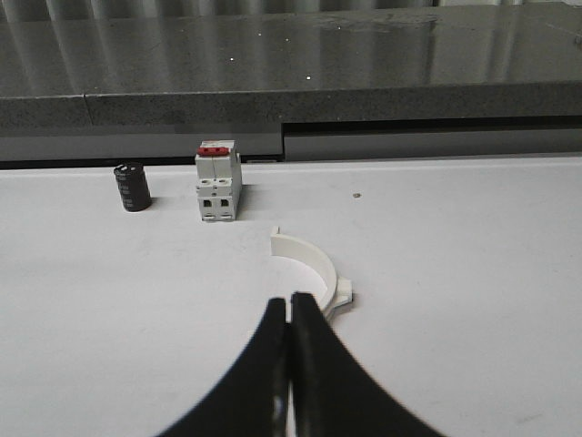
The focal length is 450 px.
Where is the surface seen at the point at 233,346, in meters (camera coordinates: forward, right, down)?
(0.320, -0.039, 0.098)

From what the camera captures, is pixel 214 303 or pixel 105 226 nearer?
pixel 214 303

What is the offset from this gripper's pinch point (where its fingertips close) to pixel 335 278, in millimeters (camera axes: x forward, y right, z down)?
(232, 34, 23)

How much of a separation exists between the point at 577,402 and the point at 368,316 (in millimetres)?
136

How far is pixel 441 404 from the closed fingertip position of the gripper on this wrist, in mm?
199

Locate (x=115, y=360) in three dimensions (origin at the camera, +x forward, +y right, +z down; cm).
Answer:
(31.5, -12.0, 10.6)

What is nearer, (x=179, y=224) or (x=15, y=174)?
(x=179, y=224)

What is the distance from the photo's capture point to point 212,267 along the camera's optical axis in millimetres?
398

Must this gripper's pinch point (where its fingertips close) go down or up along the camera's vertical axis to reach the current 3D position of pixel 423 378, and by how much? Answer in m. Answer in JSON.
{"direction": "down", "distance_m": 0.077}

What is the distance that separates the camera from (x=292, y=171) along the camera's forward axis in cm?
54.8

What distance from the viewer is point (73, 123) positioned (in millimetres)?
543

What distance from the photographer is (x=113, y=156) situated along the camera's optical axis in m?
0.580

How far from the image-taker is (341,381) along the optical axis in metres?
0.075

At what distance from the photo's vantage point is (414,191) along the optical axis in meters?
0.492

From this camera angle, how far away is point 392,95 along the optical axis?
506 millimetres

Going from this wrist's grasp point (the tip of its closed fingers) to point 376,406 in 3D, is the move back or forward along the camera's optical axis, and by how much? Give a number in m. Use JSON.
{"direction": "back", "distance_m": 0.049}

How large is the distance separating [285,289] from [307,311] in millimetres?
270

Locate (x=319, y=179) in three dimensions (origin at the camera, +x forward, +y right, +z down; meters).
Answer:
(0.527, 0.037, -0.033)

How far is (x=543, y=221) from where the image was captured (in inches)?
17.05

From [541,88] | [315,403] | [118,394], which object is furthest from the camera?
[541,88]

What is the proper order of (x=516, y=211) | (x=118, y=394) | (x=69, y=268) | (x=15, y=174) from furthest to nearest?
1. (x=15, y=174)
2. (x=516, y=211)
3. (x=69, y=268)
4. (x=118, y=394)

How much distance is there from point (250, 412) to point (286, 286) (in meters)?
0.307

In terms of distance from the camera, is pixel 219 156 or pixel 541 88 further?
pixel 541 88

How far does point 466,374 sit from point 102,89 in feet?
1.600

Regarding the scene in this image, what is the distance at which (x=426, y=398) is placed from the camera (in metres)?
0.277

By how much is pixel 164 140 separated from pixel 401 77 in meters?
0.301

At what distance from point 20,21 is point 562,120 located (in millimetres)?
1141
